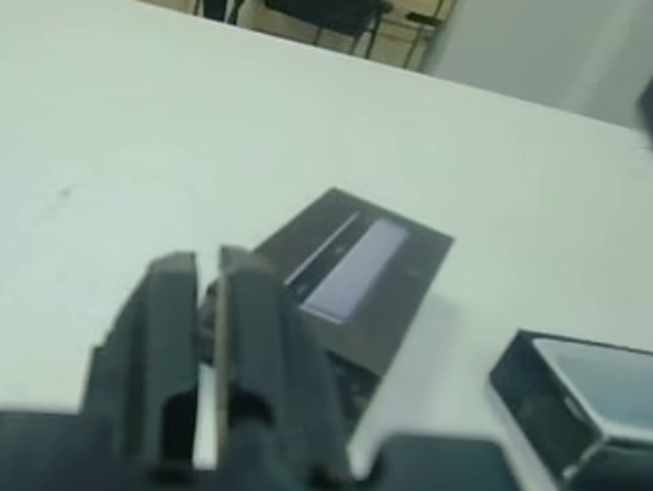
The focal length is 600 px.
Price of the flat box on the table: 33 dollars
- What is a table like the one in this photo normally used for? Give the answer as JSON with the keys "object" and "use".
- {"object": "table", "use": "holding things on a flat surface"}
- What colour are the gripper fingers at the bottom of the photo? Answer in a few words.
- Dark grey or black
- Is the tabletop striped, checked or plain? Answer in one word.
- Plain
- What is the depth value of the spot @ <348, 278>? Roughly is fine.
- 197mm
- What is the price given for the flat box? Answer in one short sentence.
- The flat box costs 33 dollars.
